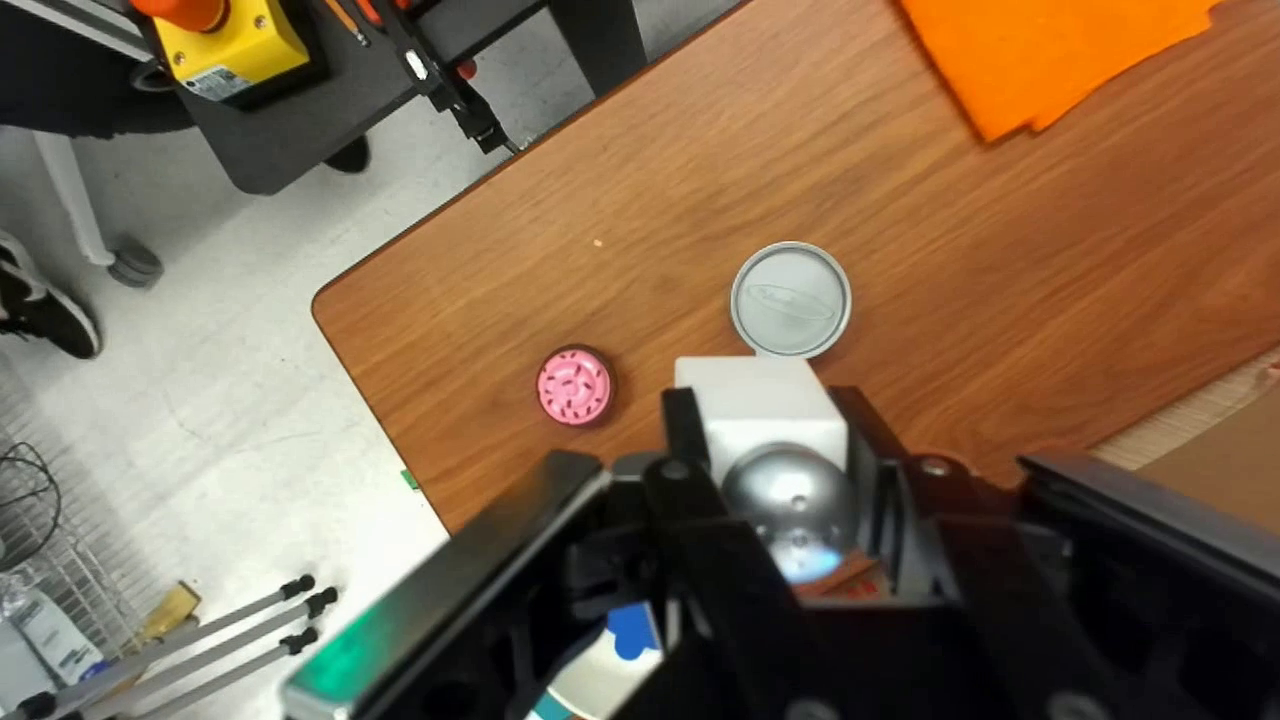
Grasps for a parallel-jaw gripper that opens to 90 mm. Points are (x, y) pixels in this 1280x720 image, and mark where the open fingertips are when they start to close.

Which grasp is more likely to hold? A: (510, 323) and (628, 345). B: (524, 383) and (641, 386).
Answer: B

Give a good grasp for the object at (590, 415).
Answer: [[553, 335], [610, 428]]

